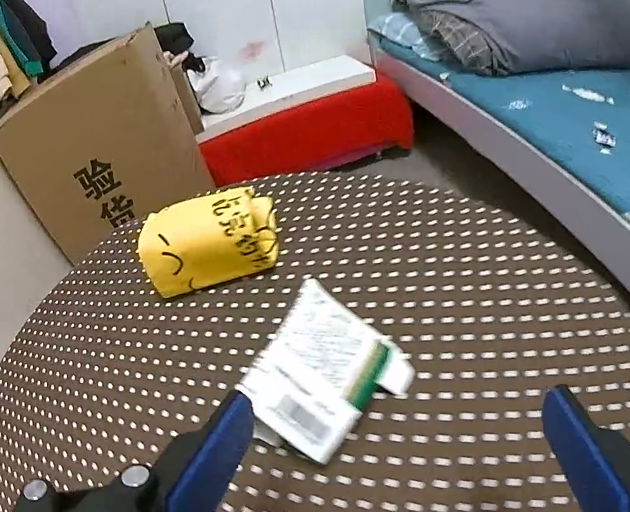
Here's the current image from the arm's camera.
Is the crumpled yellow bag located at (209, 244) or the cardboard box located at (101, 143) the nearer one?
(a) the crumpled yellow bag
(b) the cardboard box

a

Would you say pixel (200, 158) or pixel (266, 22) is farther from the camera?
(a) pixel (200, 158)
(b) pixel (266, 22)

b

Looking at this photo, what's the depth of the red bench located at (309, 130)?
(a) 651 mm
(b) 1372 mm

b

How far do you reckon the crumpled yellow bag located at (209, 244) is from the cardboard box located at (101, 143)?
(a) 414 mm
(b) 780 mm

b

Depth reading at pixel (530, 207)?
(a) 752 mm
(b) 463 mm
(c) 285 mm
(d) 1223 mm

d

